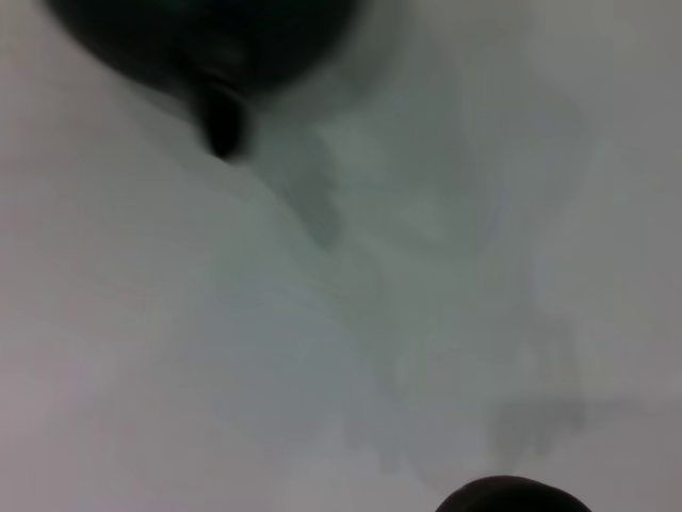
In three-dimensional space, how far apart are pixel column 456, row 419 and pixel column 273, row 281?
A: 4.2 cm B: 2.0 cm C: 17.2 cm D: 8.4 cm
D
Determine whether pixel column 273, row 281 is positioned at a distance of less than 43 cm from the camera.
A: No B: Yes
B
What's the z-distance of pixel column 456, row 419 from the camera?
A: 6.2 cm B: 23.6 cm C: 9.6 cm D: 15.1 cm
B
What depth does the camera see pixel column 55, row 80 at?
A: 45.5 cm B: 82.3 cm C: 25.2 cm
C
